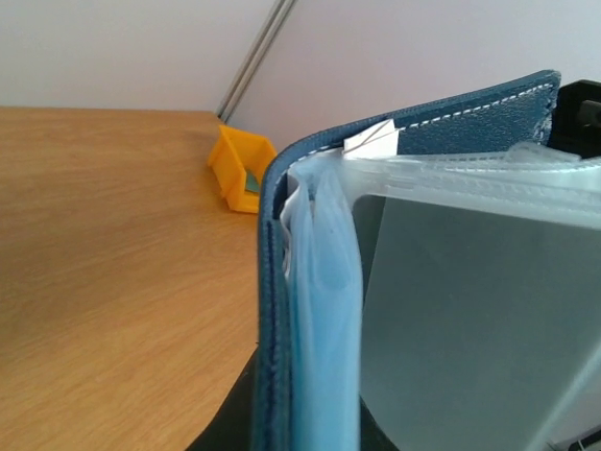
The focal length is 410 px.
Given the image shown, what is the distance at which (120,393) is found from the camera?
16.28 inches

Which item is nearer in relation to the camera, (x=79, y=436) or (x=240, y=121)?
(x=79, y=436)

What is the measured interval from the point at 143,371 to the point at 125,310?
7.9 centimetres

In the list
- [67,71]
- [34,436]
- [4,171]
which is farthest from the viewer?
[67,71]

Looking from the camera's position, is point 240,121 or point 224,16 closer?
point 224,16

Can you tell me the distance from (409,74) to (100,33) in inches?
21.28

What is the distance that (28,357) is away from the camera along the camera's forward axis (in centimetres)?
38.7

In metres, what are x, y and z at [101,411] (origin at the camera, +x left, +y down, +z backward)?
(0.194, 0.181, -0.391)

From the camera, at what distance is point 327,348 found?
0.212 ft

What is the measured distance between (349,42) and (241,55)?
0.809 feet

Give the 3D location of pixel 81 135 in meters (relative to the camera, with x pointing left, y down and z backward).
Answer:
(0.358, -0.148, -0.655)

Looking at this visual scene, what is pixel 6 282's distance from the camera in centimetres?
42.5

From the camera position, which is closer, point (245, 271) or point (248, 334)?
point (248, 334)

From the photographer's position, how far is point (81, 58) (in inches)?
25.26

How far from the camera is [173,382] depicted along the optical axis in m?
0.453

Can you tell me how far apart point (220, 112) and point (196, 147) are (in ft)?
0.708

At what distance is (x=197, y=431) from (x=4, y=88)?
21.93 inches

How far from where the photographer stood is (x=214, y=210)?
2.339ft

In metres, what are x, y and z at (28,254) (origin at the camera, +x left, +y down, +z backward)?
(0.314, 0.033, -0.461)

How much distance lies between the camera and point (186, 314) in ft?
1.726

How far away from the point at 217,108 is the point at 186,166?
287mm

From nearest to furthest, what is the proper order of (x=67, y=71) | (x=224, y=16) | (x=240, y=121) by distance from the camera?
1. (x=67, y=71)
2. (x=224, y=16)
3. (x=240, y=121)

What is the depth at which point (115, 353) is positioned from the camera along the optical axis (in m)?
0.439
